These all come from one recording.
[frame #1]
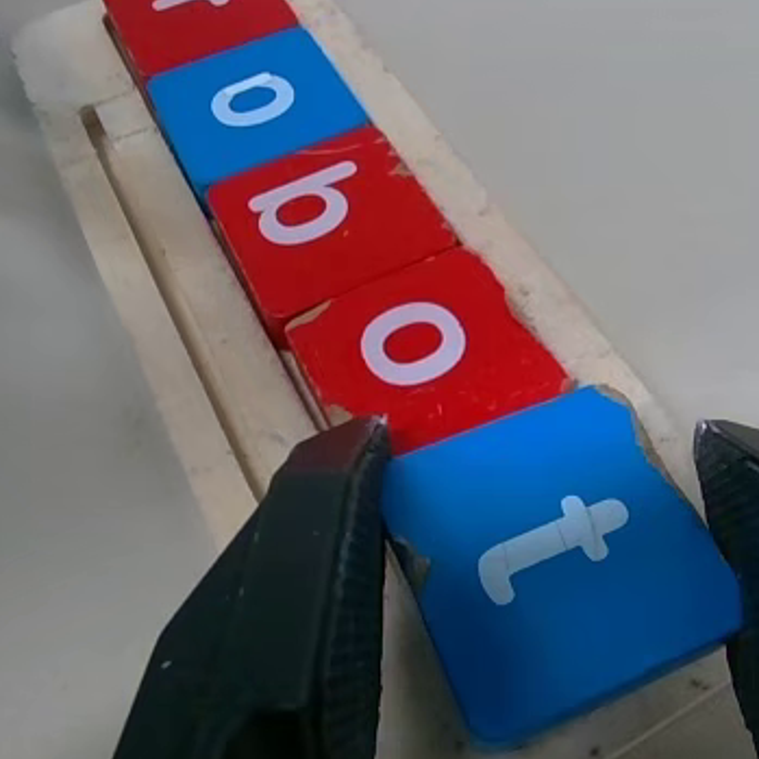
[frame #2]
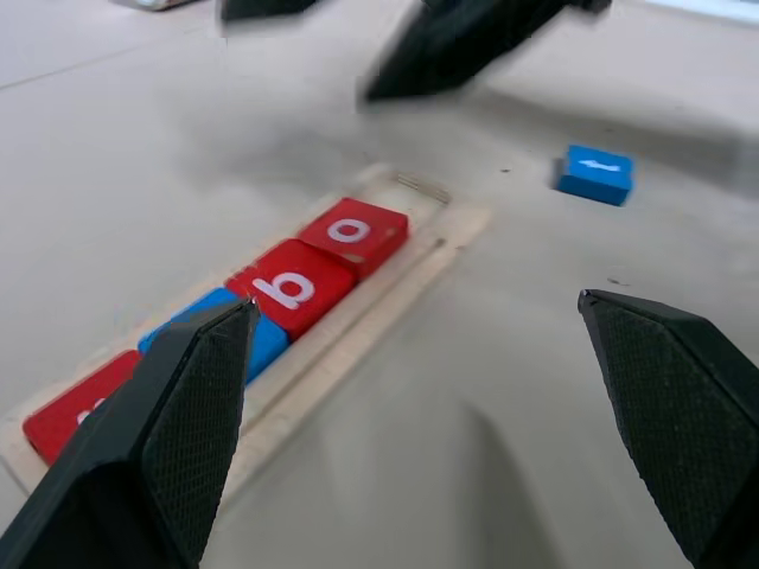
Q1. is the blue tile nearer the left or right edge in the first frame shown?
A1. left

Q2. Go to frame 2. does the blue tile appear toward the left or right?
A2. right

